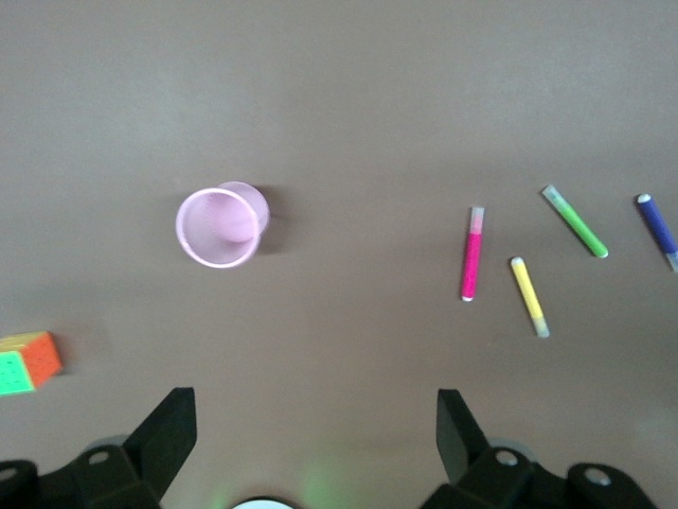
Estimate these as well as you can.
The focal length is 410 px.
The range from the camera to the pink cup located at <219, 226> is 21 in.
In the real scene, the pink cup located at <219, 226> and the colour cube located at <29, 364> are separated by 12 in, point to point.
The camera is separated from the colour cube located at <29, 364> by 21 in.
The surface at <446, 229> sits 22 in from the camera.
